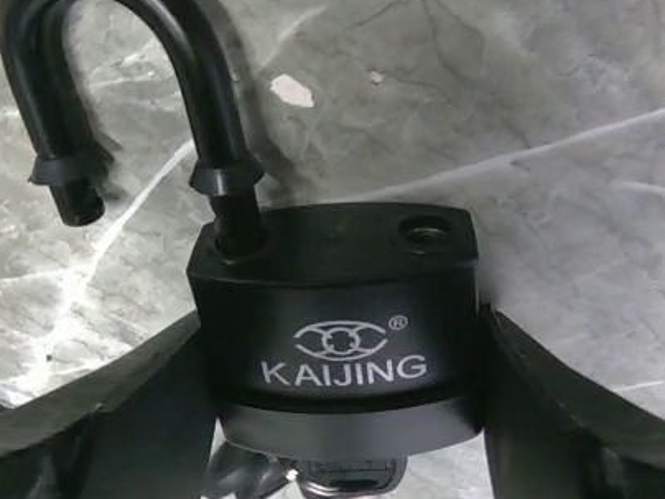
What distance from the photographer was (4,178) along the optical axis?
0.136 meters

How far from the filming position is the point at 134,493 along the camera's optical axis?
90 mm

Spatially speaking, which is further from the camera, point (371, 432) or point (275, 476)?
point (275, 476)

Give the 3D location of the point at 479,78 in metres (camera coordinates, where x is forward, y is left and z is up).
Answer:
(0.110, -0.025, 0.030)

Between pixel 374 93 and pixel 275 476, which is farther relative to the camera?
pixel 275 476

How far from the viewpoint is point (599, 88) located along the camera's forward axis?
0.108 metres

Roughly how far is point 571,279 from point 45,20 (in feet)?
0.368

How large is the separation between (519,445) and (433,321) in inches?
1.23

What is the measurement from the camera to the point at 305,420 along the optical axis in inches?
4.88

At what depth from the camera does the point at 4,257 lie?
0.151 meters

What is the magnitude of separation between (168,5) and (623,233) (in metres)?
0.095

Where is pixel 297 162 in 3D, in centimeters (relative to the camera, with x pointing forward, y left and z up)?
(12.5, 0.7, 1.7)

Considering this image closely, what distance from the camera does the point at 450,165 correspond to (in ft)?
0.400

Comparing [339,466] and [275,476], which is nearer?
[339,466]

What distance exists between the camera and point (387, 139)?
0.393 ft

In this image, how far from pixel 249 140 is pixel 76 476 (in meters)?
0.069

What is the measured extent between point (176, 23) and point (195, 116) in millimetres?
15

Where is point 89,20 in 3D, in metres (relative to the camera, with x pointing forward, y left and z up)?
(0.111, 0.041, 0.039)

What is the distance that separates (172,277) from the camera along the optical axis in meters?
0.150

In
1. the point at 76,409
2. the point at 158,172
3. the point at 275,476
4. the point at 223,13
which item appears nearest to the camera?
the point at 76,409

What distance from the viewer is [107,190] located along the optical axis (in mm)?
135

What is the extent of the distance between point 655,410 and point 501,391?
0.274 feet

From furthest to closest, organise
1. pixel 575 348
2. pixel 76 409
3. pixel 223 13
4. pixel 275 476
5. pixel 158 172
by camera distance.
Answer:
pixel 275 476 → pixel 575 348 → pixel 158 172 → pixel 223 13 → pixel 76 409
